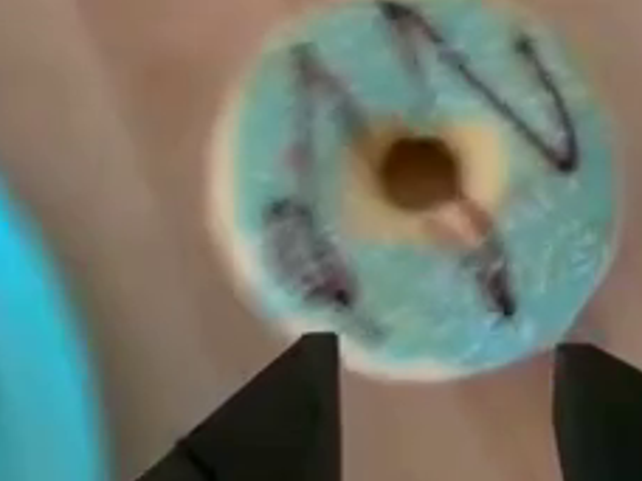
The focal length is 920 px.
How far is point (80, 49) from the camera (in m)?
0.230
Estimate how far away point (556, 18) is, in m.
0.242
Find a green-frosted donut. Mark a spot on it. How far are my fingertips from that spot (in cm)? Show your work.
Where the fingertips would meet: pixel (461, 378), depth ~ 11.0 cm
Green-frosted donut: pixel (412, 181), depth ~ 19.9 cm
Ahead = object depth - fingertip depth = 19.9 - 11.0 = 8.9 cm
Right of the fingertips ~ -0.2 cm
Down from the fingertips ~ -2.7 cm
Total distance = sqrt(ahead**2 + right**2 + down**2) = sqrt(8.9**2 + (-0.2)**2 + (-2.7)**2) = 9.3 cm
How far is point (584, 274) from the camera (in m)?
0.202
